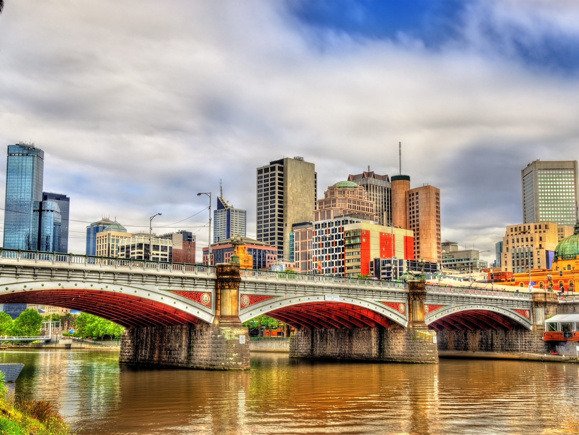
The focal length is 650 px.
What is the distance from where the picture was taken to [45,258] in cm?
5422

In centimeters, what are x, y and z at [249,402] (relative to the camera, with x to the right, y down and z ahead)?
(-261, 1217, 4274)

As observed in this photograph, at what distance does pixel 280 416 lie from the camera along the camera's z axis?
122 feet

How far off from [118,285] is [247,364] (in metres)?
14.7

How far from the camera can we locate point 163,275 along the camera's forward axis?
5976 centimetres

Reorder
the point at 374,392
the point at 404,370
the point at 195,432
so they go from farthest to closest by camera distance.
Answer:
the point at 404,370 > the point at 374,392 > the point at 195,432

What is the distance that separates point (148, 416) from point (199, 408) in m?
3.88

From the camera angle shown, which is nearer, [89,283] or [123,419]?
[123,419]

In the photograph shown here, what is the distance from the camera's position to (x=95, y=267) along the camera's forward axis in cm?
5541

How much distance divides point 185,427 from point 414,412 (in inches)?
559

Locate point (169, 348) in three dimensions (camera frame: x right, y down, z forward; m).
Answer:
(-12.66, 13.89, 68.85)

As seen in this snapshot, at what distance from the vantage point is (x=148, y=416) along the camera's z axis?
3711cm

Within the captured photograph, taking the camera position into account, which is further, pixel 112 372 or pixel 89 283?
pixel 112 372

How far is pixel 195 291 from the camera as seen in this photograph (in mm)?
61813

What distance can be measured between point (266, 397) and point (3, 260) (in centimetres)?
2317

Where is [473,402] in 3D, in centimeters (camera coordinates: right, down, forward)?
(1237, 1247, 4349)

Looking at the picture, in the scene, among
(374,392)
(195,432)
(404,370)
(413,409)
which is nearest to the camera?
(195,432)

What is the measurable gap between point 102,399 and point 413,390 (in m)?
23.4

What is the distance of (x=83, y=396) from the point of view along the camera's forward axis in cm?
4694

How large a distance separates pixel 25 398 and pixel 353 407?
2103cm

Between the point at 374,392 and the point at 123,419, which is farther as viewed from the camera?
the point at 374,392

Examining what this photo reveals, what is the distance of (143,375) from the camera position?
61143mm

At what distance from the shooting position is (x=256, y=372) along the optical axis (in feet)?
217
